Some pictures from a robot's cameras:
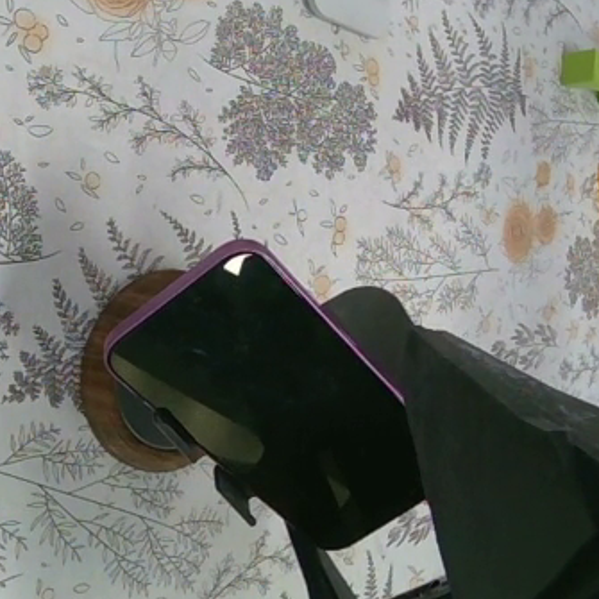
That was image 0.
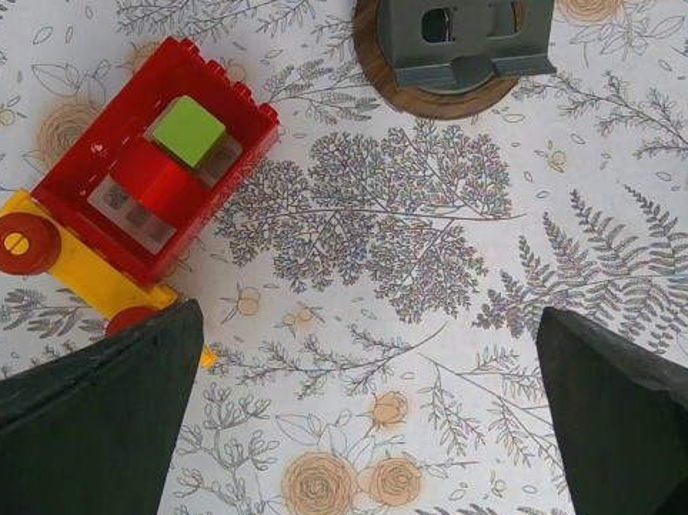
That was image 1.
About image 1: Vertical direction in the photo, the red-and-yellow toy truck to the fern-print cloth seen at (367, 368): down.
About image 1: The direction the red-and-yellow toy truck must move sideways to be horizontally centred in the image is right.
